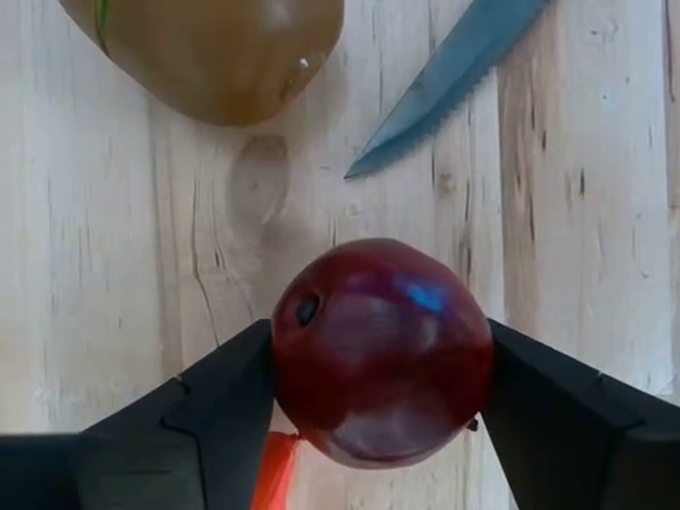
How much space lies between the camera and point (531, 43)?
0.12 metres

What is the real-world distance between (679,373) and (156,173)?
152 millimetres

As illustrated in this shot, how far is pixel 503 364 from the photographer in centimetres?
8.7

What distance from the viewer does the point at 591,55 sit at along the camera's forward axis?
0.408 feet

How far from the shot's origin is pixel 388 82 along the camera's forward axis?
126mm

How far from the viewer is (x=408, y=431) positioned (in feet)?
0.28

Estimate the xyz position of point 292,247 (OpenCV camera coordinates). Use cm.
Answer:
(-1.3, -0.2, 12.6)

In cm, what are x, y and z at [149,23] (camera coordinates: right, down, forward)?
(-3.7, -4.6, 9.0)

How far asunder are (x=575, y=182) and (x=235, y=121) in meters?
0.09

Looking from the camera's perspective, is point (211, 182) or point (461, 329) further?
point (211, 182)

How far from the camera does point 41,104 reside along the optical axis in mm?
129

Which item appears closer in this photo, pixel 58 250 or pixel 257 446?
pixel 257 446

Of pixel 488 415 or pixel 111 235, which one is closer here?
pixel 488 415

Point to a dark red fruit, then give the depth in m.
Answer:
[380,352], 0.085 m

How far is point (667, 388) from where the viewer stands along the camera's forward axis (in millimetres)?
123

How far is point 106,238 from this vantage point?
0.418ft

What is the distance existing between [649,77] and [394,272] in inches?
3.77

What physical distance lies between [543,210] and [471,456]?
70 millimetres
